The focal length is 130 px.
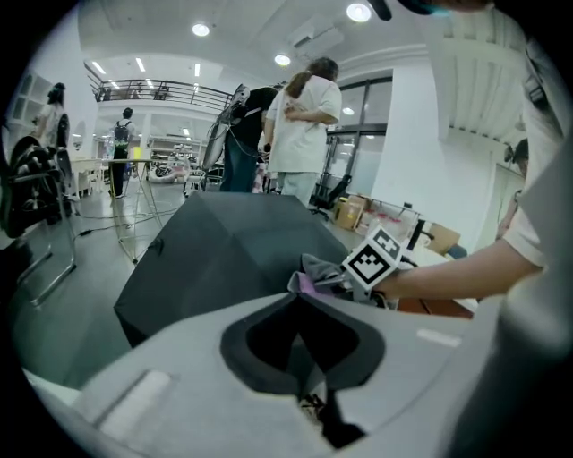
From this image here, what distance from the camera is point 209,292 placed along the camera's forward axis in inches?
8.97

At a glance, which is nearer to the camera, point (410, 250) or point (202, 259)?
point (202, 259)

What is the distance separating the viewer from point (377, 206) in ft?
8.80

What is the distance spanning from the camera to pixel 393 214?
2.37m

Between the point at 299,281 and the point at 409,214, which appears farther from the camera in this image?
the point at 409,214

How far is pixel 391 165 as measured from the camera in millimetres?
2424

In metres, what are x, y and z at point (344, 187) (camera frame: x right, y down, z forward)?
(1.081, -0.826, 2.666)

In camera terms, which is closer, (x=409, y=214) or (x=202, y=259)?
(x=202, y=259)

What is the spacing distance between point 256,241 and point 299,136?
727 mm

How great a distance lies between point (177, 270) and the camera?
0.23 meters

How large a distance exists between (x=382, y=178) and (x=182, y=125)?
23.634 feet

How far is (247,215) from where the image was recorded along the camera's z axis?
35.6 centimetres

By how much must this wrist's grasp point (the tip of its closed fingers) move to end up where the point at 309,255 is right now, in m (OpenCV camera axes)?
(0.038, 0.024, 0.250)

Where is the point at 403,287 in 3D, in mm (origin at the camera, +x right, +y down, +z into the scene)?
(191, 106, 183)

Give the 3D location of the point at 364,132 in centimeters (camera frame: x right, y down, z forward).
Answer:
(205.5, -268.2, 311.6)

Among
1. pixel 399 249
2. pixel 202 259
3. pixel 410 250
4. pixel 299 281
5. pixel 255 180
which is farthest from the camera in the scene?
pixel 255 180

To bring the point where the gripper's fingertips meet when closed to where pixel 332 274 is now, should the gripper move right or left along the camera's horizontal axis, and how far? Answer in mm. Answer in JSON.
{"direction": "right", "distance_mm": 78}

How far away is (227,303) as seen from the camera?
23.2 centimetres

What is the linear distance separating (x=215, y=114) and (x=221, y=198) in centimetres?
553.0

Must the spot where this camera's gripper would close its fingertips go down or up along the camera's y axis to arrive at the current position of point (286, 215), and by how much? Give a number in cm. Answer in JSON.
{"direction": "up", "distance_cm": 9.3}

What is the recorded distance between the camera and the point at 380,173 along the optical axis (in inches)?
104.22

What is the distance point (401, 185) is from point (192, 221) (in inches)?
132.42

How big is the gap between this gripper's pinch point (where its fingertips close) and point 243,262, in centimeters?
19.7

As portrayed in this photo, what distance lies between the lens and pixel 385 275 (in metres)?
0.17

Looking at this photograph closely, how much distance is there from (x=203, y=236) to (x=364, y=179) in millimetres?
4025

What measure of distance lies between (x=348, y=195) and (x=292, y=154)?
11.356 feet

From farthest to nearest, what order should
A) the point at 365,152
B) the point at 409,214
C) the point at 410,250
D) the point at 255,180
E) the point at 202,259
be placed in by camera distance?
the point at 365,152 → the point at 409,214 → the point at 255,180 → the point at 410,250 → the point at 202,259
